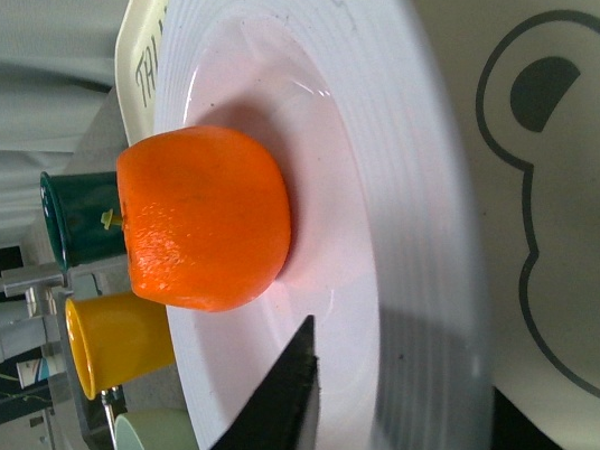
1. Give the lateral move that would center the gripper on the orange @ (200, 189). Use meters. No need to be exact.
Left 0.05 meters.
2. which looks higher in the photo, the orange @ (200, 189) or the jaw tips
The orange @ (200, 189).
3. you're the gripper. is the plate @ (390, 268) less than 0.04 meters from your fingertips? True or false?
True.
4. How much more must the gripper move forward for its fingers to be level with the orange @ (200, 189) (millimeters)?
61 millimeters.
